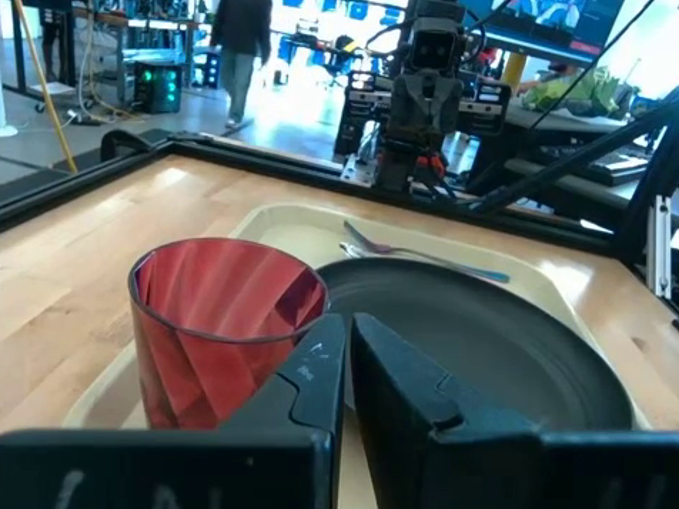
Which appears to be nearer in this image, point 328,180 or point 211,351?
point 211,351

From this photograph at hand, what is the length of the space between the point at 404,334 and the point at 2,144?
148.17 inches

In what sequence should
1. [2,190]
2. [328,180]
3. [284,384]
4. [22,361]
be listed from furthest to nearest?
[2,190]
[328,180]
[22,361]
[284,384]

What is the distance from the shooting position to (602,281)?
2.120ft

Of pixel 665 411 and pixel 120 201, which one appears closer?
pixel 665 411

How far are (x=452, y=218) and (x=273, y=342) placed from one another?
0.611 metres

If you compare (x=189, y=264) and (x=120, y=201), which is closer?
(x=189, y=264)

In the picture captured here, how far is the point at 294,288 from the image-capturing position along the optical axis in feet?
0.794

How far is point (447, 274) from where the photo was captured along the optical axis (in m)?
0.430

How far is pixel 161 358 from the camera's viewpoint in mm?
184

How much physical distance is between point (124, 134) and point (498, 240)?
0.588m

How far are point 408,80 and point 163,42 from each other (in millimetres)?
5484

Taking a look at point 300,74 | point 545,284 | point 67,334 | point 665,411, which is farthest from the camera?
point 300,74

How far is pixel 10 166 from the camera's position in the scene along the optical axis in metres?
2.810

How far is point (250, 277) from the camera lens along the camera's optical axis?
9.68 inches

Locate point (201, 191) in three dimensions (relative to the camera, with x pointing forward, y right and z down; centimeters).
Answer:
(63.4, -19.4, -8.8)

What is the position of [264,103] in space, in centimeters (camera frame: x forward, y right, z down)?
(556.3, -91.8, -183.7)

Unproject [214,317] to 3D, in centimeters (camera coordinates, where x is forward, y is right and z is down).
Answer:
(25.7, -7.1, 3.6)

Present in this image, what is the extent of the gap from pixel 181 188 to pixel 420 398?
0.619m

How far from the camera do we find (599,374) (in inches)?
14.03

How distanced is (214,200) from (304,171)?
0.195m

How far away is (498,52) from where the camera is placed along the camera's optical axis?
1359 mm

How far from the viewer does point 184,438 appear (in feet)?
0.112
